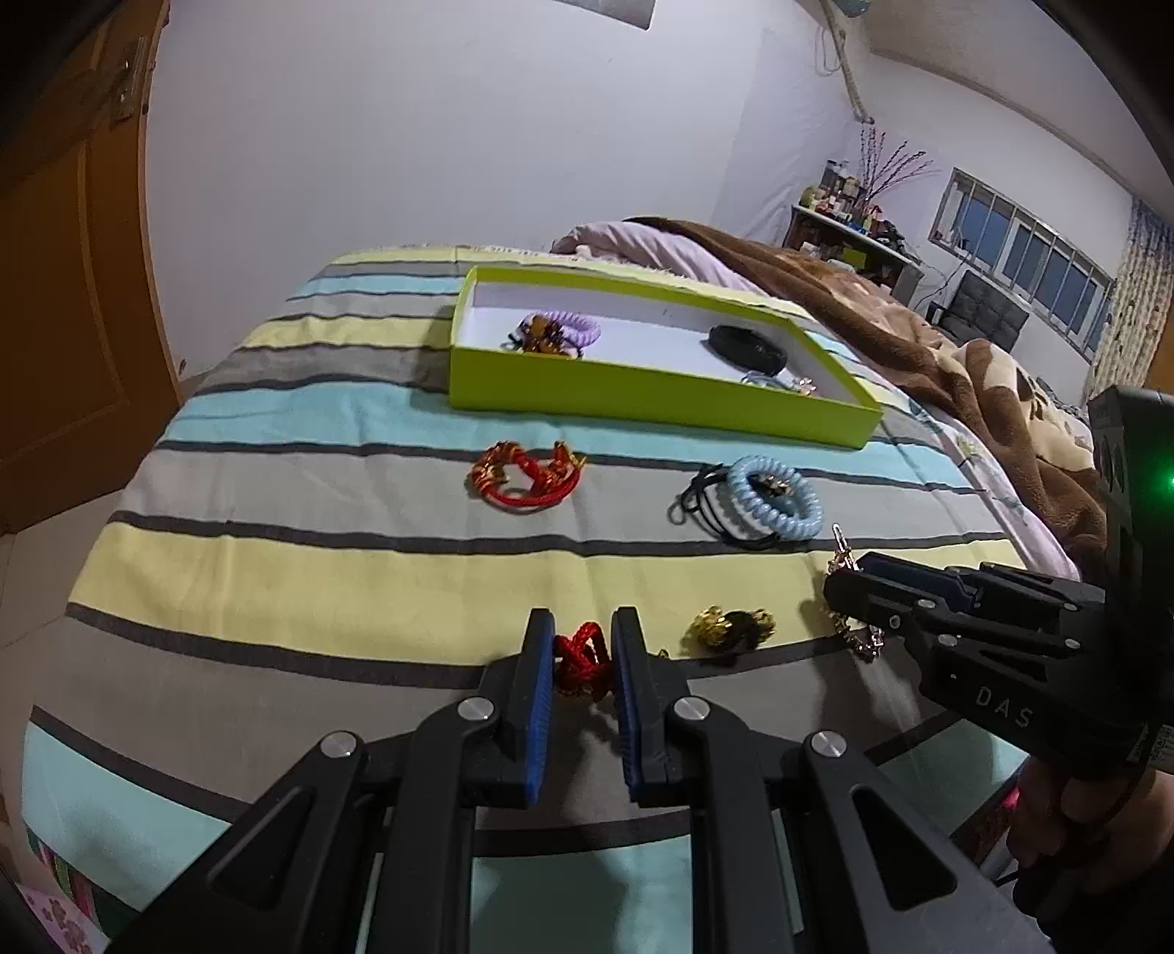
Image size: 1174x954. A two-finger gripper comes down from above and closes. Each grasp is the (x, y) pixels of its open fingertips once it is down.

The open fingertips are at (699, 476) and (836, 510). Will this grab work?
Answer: Yes

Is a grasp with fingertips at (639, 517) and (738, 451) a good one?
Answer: No

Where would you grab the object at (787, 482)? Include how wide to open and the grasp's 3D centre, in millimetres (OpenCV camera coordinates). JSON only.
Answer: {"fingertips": [[748, 448], [795, 563]], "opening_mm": 79, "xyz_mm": [93, -3, 206]}

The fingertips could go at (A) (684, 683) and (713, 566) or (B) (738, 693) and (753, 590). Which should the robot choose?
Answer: B

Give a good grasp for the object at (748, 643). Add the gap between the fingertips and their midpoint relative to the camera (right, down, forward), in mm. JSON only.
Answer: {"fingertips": [[733, 678], [736, 594]], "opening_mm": 36, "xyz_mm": [55, 46, 148]}

